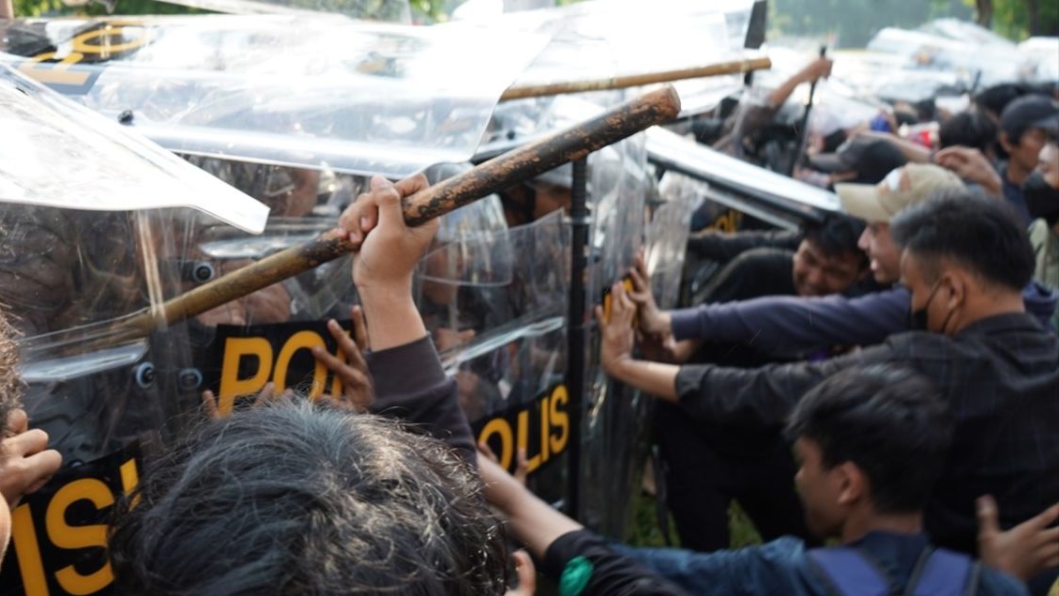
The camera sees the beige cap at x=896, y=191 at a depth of 2.43 m.
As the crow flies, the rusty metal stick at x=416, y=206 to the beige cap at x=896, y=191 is 1.31 m.
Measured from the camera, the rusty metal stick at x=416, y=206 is 1.40 m away.
